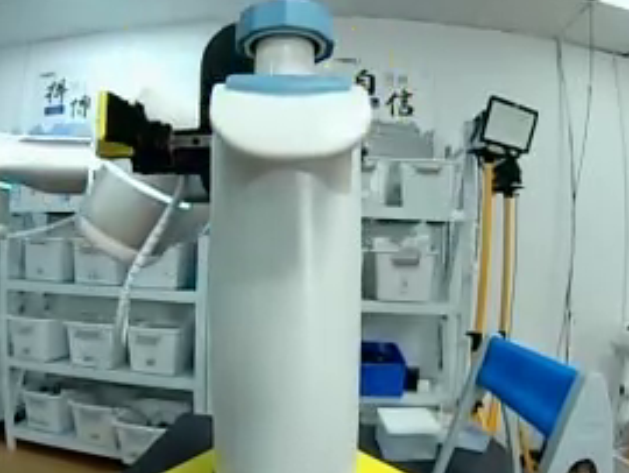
What depth does the camera see the point at [112, 397] at in meters? Leave out the unit.
2.44
need distance the point at [112, 397] to the point at [581, 234]
(in meters) Leave out the unit.
2.90
How much more remote from the camera is the point at [476, 343] than the point at [536, 415] in meters? Leave out the unit.
1.56
What's the z-distance of the point at [469, 154] from the camera in meters? Leave out the unit.
2.20
